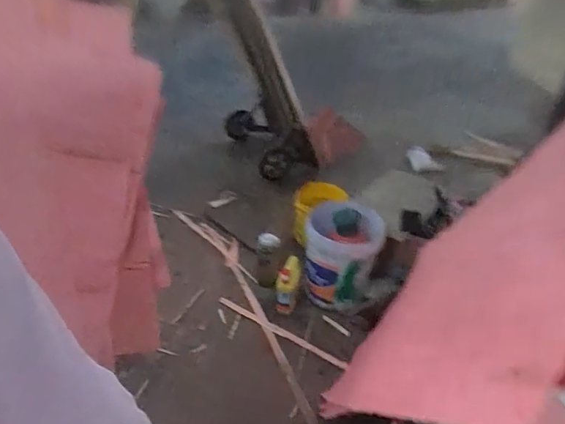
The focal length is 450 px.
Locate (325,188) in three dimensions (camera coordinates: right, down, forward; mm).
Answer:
(189, -102, 2009)

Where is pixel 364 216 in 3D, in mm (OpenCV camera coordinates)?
(318, 18, 1770)

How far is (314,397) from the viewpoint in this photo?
1541mm

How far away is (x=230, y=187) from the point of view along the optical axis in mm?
2601

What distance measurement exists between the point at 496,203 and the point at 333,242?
602 mm

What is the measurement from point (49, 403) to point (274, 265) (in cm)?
172.2

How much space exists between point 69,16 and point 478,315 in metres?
1.20

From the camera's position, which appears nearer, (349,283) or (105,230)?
(105,230)

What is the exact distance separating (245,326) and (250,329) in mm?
23

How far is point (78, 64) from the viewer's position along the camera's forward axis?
1226 mm

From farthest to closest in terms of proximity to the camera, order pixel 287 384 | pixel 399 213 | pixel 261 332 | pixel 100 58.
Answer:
pixel 399 213 > pixel 261 332 > pixel 287 384 > pixel 100 58

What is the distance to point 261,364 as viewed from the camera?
1.66 metres

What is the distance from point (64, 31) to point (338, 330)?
4.331 feet

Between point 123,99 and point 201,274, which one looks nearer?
point 123,99

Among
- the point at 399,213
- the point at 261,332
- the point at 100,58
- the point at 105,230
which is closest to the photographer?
the point at 100,58

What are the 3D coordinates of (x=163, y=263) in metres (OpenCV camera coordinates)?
(-0.391, 0.172, 1.485)

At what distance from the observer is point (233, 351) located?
1.72 meters

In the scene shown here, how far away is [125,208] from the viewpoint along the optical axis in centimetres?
132.6

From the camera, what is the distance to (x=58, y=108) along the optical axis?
1268 millimetres

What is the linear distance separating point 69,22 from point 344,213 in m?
1.13

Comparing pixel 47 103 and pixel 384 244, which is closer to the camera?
pixel 47 103

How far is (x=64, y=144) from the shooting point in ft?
4.19

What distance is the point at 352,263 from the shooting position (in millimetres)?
1639
